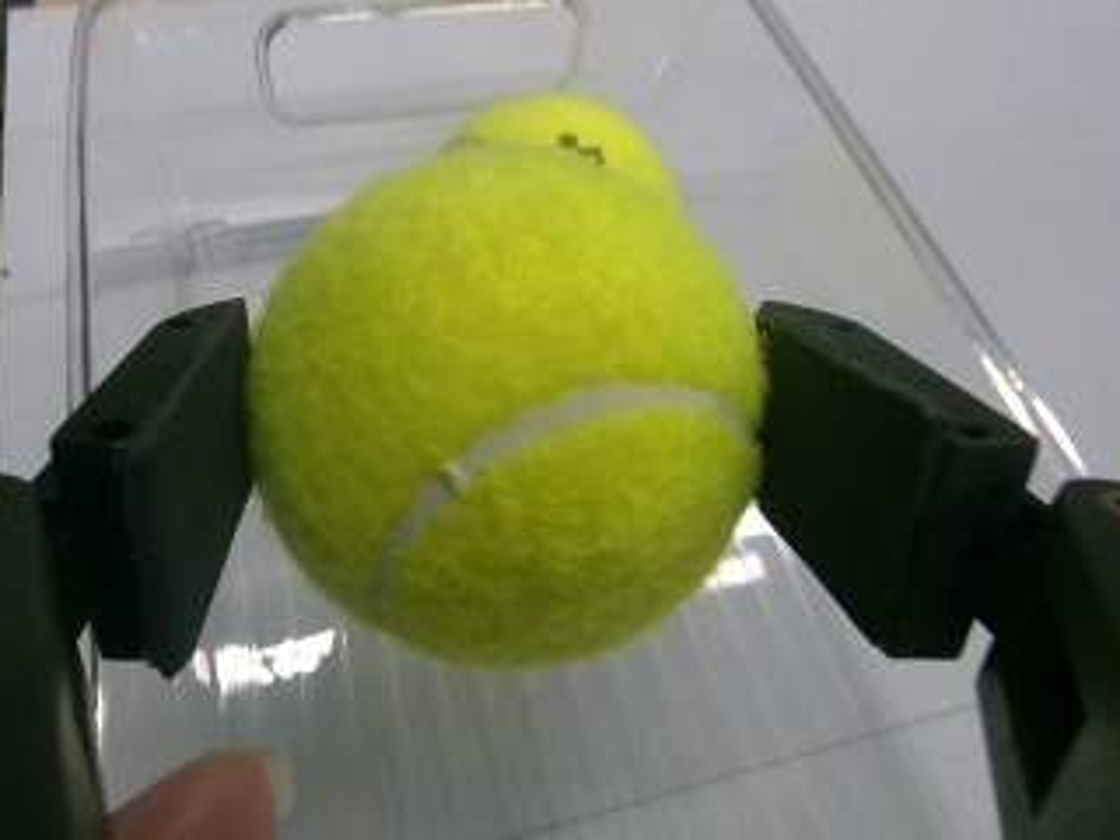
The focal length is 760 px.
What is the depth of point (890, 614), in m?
0.080
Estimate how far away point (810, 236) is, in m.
0.250
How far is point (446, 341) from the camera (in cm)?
6.7
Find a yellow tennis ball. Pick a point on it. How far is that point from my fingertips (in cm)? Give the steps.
Where the fingertips would meet: at (484, 387), depth: about 10.8 cm
Yellow tennis ball: at (509, 376), depth: about 6.6 cm
Ahead = object depth - fingertip depth = 6.6 - 10.8 = -4.2 cm
Right of the fingertips: about 0.0 cm
Down from the fingertips: about 0.1 cm
Straight-line distance = sqrt(ahead^2 + right^2 + down^2) = sqrt((-4.2)^2 + 0.0^2 + 0.1^2) = 4.2 cm
